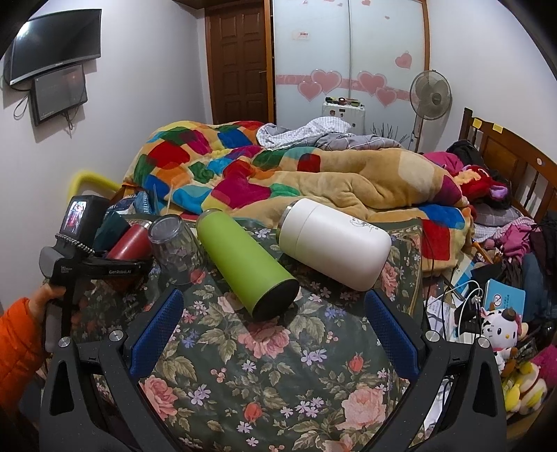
For this image, determine the depth of the white cup at (334, 243). [inches] No need to be exact. Number only. -> 9
Estimate how far from the lens the colourful blanket at (279, 173) is. [inches] No need to be exact. Number only. -> 27
Compute the depth of point (334, 254) in camera coordinates. [inches] No need to be exact. Number only. -> 9
what depth is point (255, 97) at
[inches] No need to be exact. Number only. -> 91
How far from the white cup at (334, 243) is the colourful blanket at (279, 173)? [inches] No need to be exact. Number only. -> 20
Has point (251, 74) got more than 170 inches of space between it and the camera? -> no
Is point (166, 117) more than 100 inches from where the picture was taken? -> no
